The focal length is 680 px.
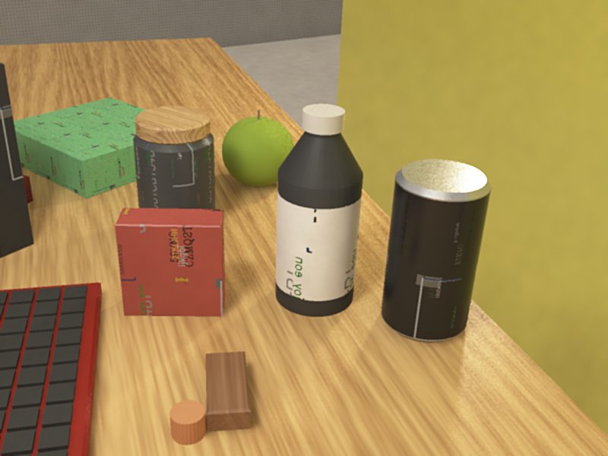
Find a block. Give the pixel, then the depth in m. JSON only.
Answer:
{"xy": [227, 391], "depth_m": 0.425}

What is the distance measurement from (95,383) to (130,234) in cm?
10.5

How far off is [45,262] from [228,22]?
3.812 metres

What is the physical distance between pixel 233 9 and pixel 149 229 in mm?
3912

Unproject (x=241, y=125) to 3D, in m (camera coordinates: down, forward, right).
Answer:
(-0.107, 0.712, -0.065)

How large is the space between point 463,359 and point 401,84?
0.837 metres

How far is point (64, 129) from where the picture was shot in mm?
754

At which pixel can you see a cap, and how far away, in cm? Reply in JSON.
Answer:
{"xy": [188, 422], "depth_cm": 40.1}

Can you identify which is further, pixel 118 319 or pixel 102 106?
pixel 102 106

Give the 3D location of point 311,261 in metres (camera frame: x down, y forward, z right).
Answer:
(0.025, 0.506, 0.006)

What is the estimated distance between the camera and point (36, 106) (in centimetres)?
95.6

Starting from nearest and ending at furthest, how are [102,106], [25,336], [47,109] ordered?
[25,336], [102,106], [47,109]

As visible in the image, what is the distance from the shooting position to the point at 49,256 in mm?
595

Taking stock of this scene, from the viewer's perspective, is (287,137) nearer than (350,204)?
No

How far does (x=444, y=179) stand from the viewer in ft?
1.532

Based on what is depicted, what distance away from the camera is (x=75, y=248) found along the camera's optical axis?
0.609 metres

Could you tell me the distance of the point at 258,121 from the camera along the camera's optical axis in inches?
28.09

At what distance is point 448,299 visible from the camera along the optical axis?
19.05 inches

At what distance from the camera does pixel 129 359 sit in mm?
475
